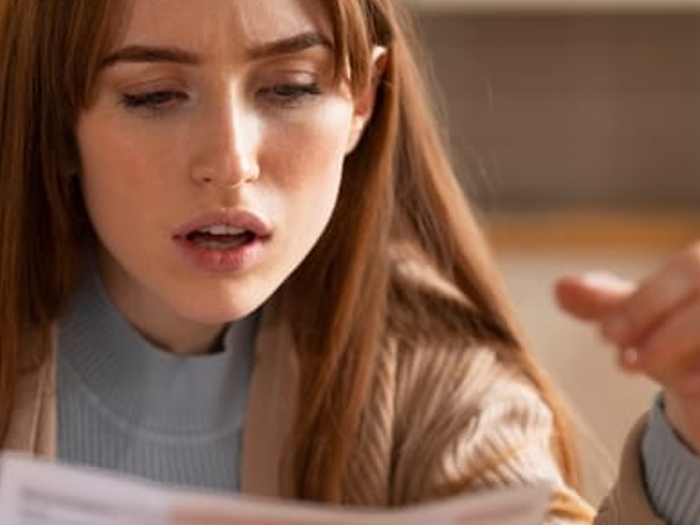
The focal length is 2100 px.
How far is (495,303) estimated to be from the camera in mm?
1531

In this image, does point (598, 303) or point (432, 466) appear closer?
point (598, 303)

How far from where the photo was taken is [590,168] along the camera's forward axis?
4.58 metres

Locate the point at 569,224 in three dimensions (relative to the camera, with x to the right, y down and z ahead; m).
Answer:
(0.42, -0.07, 4.11)

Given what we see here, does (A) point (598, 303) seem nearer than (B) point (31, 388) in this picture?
Yes

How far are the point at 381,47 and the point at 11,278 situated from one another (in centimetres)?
30

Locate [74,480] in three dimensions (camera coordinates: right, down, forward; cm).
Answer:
(-11, 9, 87)

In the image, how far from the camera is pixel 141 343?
150 cm

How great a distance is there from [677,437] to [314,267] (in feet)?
1.51

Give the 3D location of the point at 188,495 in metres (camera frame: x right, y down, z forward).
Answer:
(-0.07, 0.10, 0.87)

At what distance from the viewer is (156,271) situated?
1.32 m

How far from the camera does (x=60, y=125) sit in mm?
1361

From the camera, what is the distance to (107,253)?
1518 mm

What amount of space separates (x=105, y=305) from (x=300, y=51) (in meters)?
0.28

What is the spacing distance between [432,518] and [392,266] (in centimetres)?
65

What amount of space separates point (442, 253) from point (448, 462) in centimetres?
20

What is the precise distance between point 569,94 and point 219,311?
3.33 meters

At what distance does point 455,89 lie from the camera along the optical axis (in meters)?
4.60

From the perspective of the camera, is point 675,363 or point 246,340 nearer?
point 675,363

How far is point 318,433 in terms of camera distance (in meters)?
1.45

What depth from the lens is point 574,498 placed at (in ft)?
4.44
